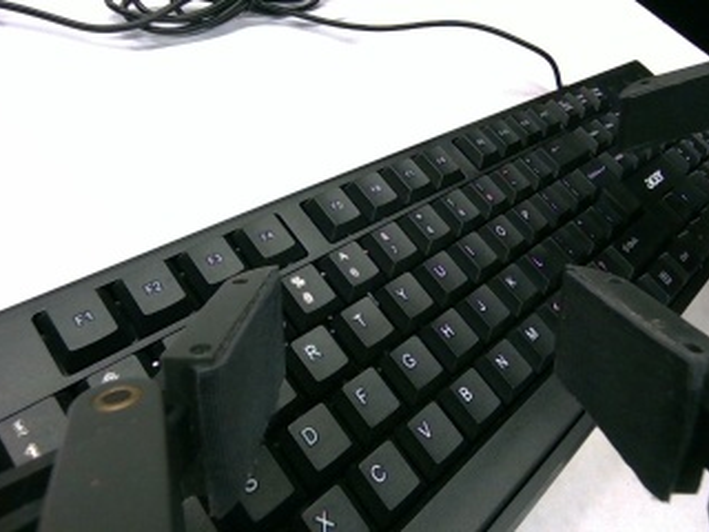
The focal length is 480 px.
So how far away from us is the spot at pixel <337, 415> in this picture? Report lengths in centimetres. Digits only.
13.6

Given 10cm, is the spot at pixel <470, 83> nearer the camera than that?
No.

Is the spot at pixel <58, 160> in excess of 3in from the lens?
Yes.

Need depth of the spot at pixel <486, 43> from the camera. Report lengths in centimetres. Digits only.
31.6

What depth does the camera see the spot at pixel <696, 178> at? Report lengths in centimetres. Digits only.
26.4

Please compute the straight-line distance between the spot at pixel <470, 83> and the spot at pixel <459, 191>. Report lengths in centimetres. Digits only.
12.4

